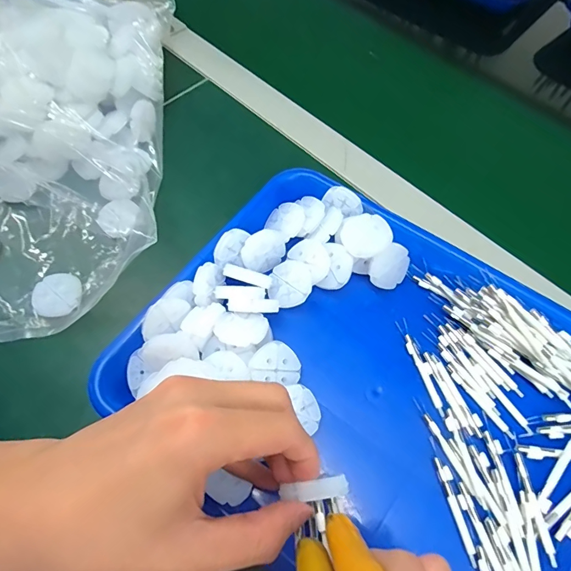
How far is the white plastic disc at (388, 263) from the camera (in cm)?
30.8
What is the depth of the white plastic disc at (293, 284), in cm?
30.4
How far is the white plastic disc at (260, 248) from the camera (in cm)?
31.2
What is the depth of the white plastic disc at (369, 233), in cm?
30.2
